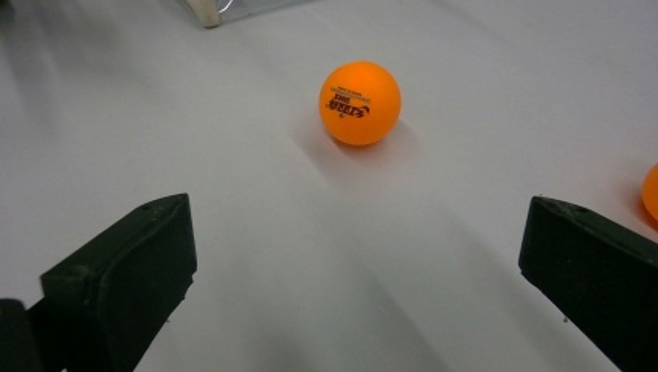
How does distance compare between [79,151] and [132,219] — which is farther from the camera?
[79,151]

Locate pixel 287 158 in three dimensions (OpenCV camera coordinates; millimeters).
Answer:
(-20, -13, 170)

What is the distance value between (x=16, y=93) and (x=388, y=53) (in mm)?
222

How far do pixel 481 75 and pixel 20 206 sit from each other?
0.848ft

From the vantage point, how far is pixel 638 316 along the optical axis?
0.063 m

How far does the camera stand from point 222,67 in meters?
0.210

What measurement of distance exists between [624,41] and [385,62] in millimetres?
190

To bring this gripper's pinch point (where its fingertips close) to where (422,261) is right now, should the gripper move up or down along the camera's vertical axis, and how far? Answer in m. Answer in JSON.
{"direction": "down", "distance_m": 0.025}

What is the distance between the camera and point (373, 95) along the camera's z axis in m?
0.147

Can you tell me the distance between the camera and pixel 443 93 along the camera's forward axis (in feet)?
0.674

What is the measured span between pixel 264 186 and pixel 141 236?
95 millimetres

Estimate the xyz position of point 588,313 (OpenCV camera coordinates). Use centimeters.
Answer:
(5.6, 2.8, 7.2)

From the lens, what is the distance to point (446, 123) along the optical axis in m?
0.190

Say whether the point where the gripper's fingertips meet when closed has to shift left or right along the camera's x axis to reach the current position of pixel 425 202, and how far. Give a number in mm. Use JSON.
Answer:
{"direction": "right", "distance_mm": 37}

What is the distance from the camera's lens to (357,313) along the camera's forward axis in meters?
0.127

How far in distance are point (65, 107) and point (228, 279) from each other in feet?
0.460

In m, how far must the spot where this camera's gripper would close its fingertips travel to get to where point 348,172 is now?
0.056

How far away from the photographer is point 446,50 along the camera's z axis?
0.234 metres

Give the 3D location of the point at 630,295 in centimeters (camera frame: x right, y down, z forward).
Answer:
(5.7, 2.1, 6.3)

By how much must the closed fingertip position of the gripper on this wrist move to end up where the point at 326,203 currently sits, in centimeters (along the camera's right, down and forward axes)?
(-1.0, 0.2, 4.3)

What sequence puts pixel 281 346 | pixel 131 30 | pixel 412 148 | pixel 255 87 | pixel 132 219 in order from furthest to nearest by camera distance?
1. pixel 131 30
2. pixel 255 87
3. pixel 412 148
4. pixel 281 346
5. pixel 132 219

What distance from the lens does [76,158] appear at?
16.3 cm

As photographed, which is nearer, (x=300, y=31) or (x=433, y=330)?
(x=433, y=330)

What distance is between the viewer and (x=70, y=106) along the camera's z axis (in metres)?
0.183

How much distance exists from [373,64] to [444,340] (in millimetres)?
119

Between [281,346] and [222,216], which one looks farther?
[222,216]

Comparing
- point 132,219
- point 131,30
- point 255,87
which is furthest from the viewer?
point 131,30
